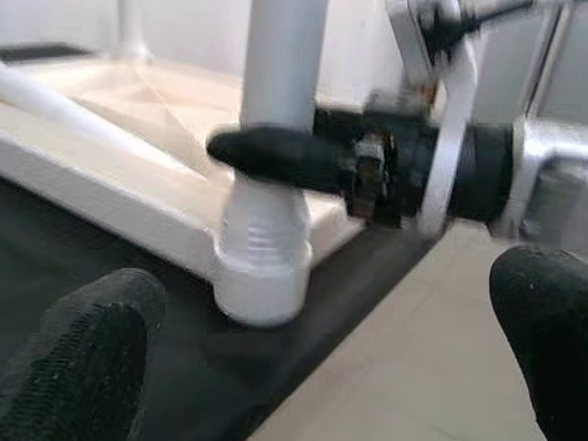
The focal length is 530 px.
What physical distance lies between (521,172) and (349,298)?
0.488 ft

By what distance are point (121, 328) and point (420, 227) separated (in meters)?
0.182

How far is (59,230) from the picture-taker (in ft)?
1.258

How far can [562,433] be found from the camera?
0.253 feet

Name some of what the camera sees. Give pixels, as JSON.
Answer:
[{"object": "loose leg", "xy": [5, 87]}]

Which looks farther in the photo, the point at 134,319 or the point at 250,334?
the point at 250,334

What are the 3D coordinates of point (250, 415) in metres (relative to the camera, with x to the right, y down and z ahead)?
(-0.021, 0.093, 0.251)

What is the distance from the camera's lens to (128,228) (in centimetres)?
35.4

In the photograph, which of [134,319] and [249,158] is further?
[249,158]

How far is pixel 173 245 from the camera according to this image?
13.10 inches

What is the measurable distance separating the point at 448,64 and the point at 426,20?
0.020 meters

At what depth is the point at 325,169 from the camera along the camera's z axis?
23.1 cm

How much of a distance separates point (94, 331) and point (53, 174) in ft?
1.137

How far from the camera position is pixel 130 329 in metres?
0.082

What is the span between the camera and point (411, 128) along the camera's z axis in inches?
9.29

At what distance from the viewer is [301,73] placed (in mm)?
238

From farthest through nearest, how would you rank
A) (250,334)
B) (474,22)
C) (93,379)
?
(250,334) > (474,22) > (93,379)

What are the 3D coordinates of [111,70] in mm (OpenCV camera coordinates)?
(-216, -177, 629)
